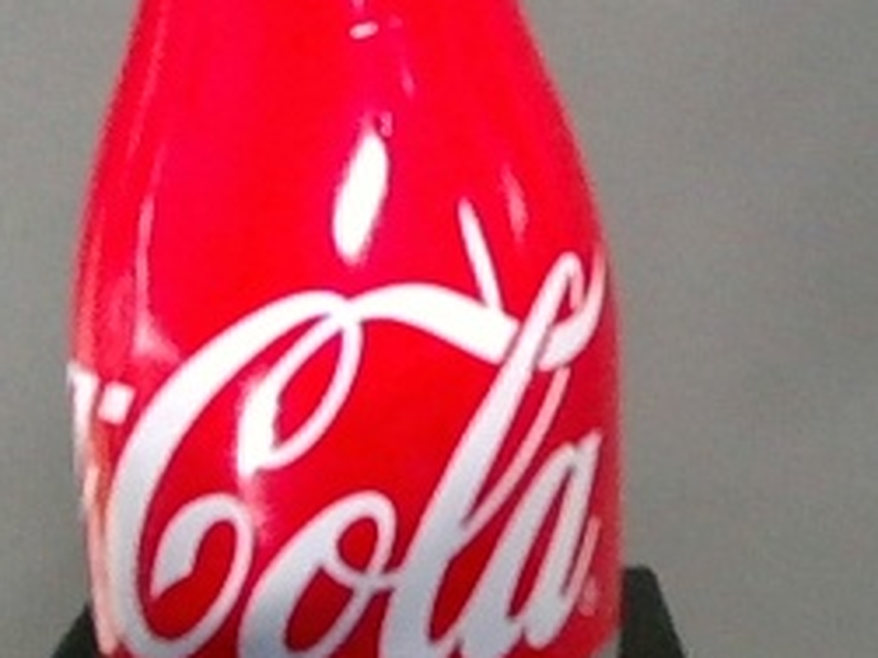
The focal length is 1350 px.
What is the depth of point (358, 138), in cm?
10.2
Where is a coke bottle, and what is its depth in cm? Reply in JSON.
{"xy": [344, 376], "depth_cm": 10.0}
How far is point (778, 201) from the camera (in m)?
0.342
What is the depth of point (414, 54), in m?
0.105
